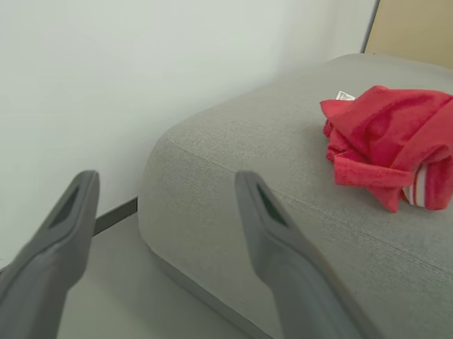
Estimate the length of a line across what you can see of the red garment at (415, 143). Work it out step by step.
Physical size ≈ 14.6 cm
Edges: (413, 90), (419, 205)
Size in the image = √((419 - 413)² + (205 - 90)²) = 115 px
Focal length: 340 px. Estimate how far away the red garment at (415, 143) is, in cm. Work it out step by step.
Depth = focal length · physical size / size in the image = 340 · 14.6 / 115 = 43.2 cm
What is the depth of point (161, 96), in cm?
89.8
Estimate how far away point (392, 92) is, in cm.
45.1
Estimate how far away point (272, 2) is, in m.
1.12
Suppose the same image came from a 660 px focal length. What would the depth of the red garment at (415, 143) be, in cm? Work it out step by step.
Depth = focal length · physical size / size in the image = 660 · 14.6 / 115 = 83.8 cm
